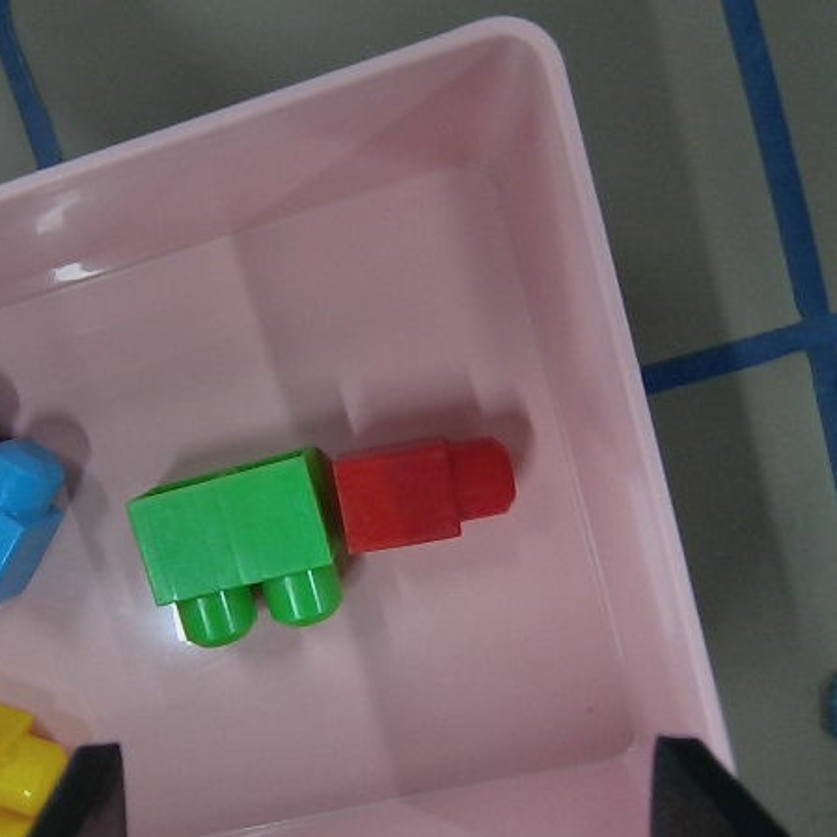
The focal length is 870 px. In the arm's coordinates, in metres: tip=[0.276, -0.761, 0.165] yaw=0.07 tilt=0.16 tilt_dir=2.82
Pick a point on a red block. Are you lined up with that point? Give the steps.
Red block: pixel (403, 494)
Spot straight below the gripper: (415, 580)
Error right in the picture ≈ -0.002 m
Error up in the picture ≈ 0.036 m
Picture right, in the arm's axes = (cos(yaw), sin(yaw)) = (cos(0.07), sin(0.07)) = (0.998, 0.070)
Picture up, in the arm's axes = (-sin(yaw), cos(yaw)) = (-0.070, 0.998)
Move = error right · picture right + error up · picture up = -0.002 · (0.998, 0.070) + 0.036 · (-0.070, 0.998) = (-0.005, 0.036) m
Target = tip + move = (0.276, -0.761) + (-0.005, 0.036) = (0.271, -0.725) m
Distance to move = √((-0.005)² + 0.036²) = 0.036 m
Lined up (within 0.02 m)? 0.036 ≥ 0.02, so no
